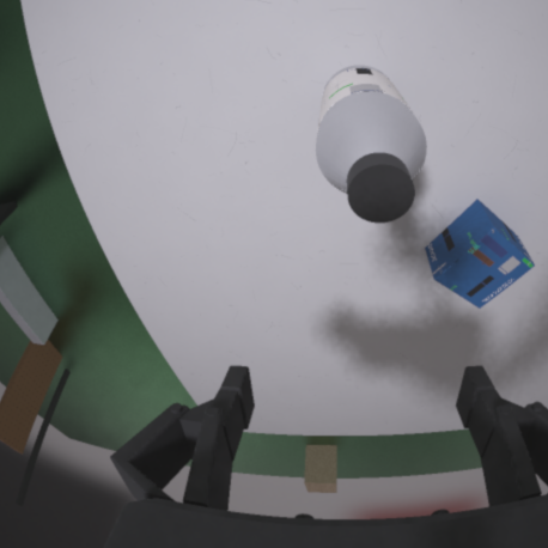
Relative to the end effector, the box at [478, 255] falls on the right.
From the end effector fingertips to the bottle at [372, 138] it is 12 cm.
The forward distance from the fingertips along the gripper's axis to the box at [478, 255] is 18 cm.
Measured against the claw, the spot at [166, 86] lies left.
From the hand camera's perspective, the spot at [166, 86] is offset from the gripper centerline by 16 cm up.
